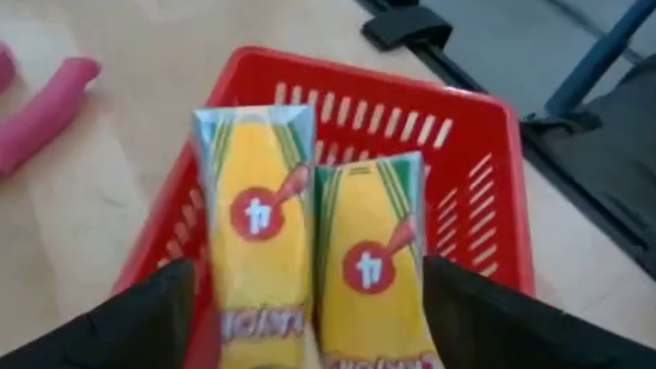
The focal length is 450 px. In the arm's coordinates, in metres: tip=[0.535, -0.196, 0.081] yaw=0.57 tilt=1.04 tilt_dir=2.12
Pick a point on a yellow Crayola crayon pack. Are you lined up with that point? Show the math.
Yellow Crayola crayon pack: pixel (254, 140)
Where the gripper would land if it went straight down: (303, 279)
Offset right in the picture ≈ -0.013 m
Offset up in the picture ≈ 0.036 m
Picture right, in the arm's axes = (cos(yaw), sin(yaw)) = (cos(0.57), sin(0.57)) = (0.842, 0.540)
Picture up, in the arm's axes = (-sin(yaw), cos(yaw)) = (-0.540, 0.842)
Move = offset right · picture right + offset up · picture up = -0.013 · (0.842, 0.540) + 0.036 · (-0.540, 0.842) = (-0.030, 0.023) m
Target = tip + move = (0.535, -0.196) + (-0.030, 0.023) = (0.505, -0.173) m
Distance to move = √((-0.030)² + 0.023²) = 0.038 m
Lined up (within 0.02 m)? 0.038 ≥ 0.02, so no
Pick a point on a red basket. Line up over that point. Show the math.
Red basket: pixel (387, 114)
Where the gripper would land if it went straight down: (303, 279)
Offset right in the picture ≈ 0.041 m
Offset up in the picture ≈ 0.089 m
Picture right, in the arm's axes = (cos(yaw), sin(yaw)) = (cos(0.57), sin(0.57)) = (0.842, 0.540)
Picture up, in the arm's axes = (-sin(yaw), cos(yaw)) = (-0.540, 0.842)
Move = offset right · picture right + offset up · picture up = 0.041 · (0.842, 0.540) + 0.089 · (-0.540, 0.842) = (-0.014, 0.097) m
Target = tip + move = (0.535, -0.196) + (-0.014, 0.097) = (0.521, -0.099) m
Distance to move = √((-0.014)² + 0.097²) = 0.098 m
Already lined up (within 0.02 m)? 0.098 ≥ 0.02, so no
